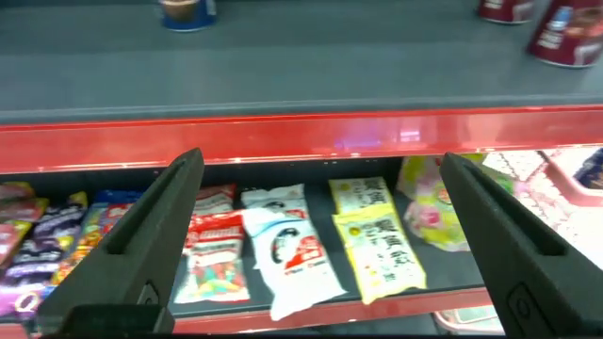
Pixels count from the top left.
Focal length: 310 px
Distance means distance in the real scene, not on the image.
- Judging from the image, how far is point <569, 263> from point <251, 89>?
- My estimate is 24.6 cm.
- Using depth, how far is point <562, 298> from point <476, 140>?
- Best guess: 22.5 cm.
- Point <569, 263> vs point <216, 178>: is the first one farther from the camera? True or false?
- False
